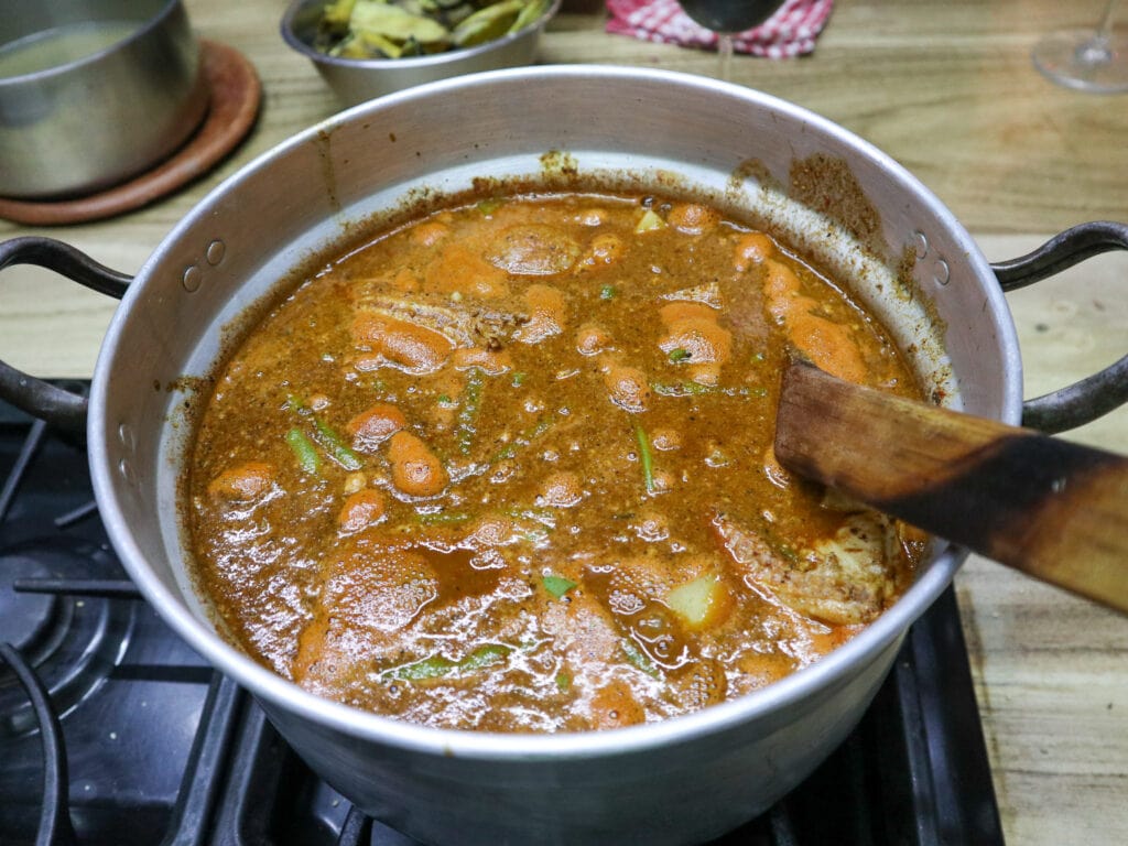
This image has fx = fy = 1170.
Tell me the distance from the viewpoint to the pot rim at (533, 741). (Unit: centimeters) Return JSON.
Answer: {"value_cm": 40.9}
Before the grasp: does the pot rim at (533, 741) fit within a 40 cm grip aperture? Return JSON.
Answer: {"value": true}
